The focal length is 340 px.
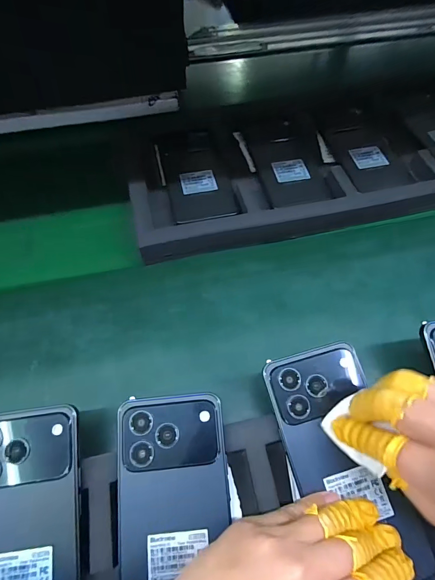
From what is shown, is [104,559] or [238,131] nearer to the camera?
[104,559]

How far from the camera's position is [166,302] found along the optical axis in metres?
0.354

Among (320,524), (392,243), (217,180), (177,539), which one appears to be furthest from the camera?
(217,180)

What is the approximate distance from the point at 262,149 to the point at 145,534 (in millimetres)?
430

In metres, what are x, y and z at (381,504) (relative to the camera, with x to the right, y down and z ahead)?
(0.115, 0.150, 0.239)

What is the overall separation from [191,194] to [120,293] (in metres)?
0.142

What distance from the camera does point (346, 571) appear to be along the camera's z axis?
0.615 feet

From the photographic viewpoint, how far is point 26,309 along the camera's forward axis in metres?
0.353

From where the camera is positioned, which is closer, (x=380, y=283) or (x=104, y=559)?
(x=104, y=559)

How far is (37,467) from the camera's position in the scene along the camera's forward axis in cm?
23.7

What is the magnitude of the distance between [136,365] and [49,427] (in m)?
0.093

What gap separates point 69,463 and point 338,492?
0.189m

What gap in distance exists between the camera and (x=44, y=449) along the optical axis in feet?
0.785

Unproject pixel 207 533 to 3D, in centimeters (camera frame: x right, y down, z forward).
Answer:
(-0.7, 16.3, 22.9)

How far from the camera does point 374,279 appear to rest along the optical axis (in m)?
0.357

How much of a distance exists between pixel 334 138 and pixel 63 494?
0.485 metres

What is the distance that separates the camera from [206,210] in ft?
1.286

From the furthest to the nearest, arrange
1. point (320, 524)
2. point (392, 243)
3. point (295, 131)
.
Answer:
point (295, 131), point (392, 243), point (320, 524)

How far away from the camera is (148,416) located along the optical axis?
0.249 metres

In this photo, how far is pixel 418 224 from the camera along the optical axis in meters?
0.379

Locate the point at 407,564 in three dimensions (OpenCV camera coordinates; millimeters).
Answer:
(115, 165, 206)

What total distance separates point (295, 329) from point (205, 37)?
21.84 inches

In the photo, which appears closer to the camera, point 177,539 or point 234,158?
point 177,539
